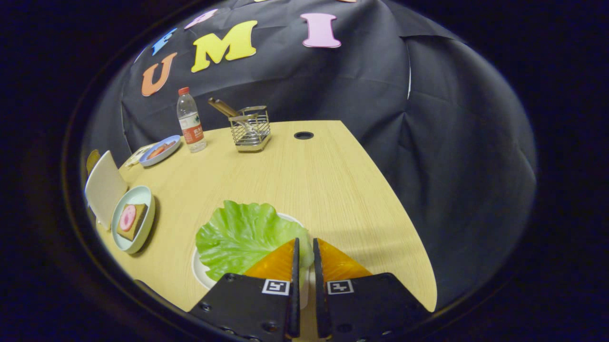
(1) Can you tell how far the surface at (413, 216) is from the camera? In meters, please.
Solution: Its depth is about 0.593m.
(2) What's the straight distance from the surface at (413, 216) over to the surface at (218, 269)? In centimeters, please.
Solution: About 78.8cm.
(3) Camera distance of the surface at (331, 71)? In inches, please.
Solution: Estimated at 20.9in.
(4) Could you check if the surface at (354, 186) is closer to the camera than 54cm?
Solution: yes
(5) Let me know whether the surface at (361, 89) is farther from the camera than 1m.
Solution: no
